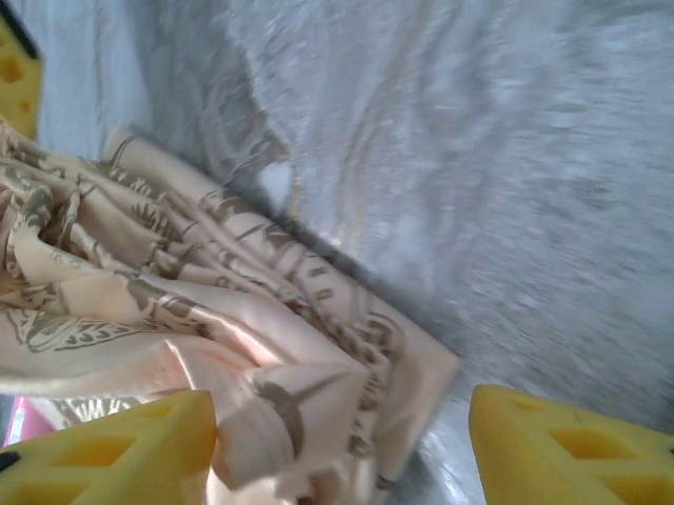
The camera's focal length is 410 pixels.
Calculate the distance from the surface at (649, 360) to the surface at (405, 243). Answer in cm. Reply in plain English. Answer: The vector from the surface at (649, 360) to the surface at (405, 243) has a length of 6.5 cm.
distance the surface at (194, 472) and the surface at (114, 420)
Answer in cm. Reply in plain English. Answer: The real-world distance between the surface at (194, 472) and the surface at (114, 420) is approximately 1.9 cm.
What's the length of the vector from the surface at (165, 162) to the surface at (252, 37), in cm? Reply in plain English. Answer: The distance separating the surface at (165, 162) and the surface at (252, 37) is roughly 7.0 cm.
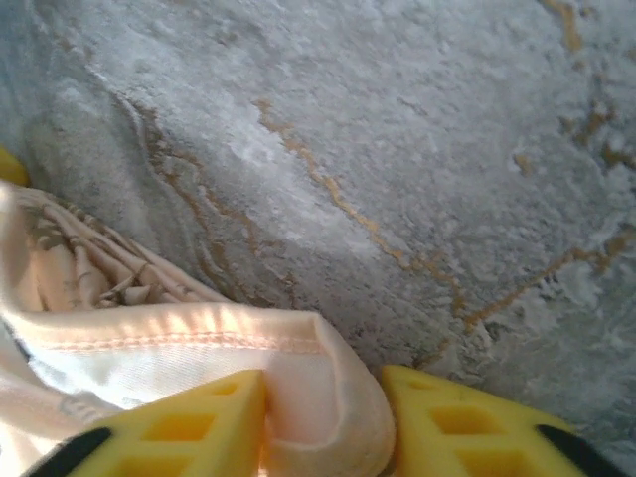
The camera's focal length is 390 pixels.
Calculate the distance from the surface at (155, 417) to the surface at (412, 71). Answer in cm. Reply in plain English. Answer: The vector from the surface at (155, 417) to the surface at (412, 71) has a length of 8.1 cm.
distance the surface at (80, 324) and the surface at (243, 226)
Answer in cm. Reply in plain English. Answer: The real-world distance between the surface at (80, 324) and the surface at (243, 226) is approximately 4.9 cm.
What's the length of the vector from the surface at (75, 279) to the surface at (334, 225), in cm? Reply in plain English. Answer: The distance separating the surface at (75, 279) and the surface at (334, 225) is roughly 8.5 cm.
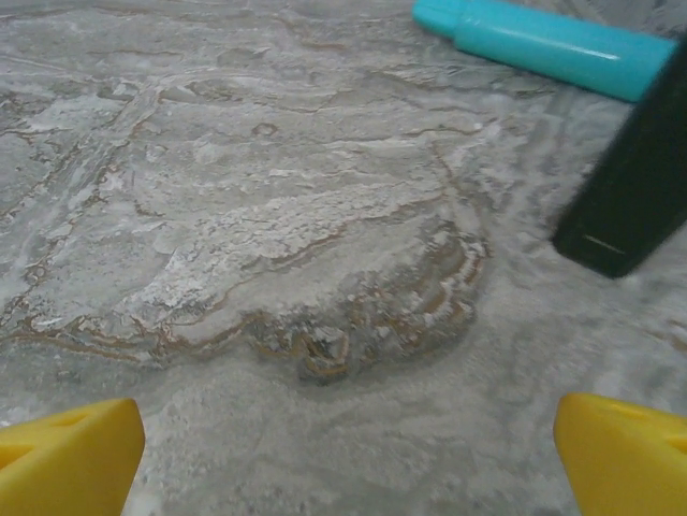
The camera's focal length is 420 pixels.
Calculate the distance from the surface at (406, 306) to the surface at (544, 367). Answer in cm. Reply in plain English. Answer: The vector from the surface at (406, 306) to the surface at (544, 367) has a length of 5.9 cm.
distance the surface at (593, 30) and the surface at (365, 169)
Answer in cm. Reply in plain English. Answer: The real-world distance between the surface at (593, 30) and the surface at (365, 169) is approximately 15.6 cm.
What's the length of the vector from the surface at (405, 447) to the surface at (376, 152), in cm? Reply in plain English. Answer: The distance separating the surface at (405, 447) and the surface at (376, 152) is roughly 15.0 cm.
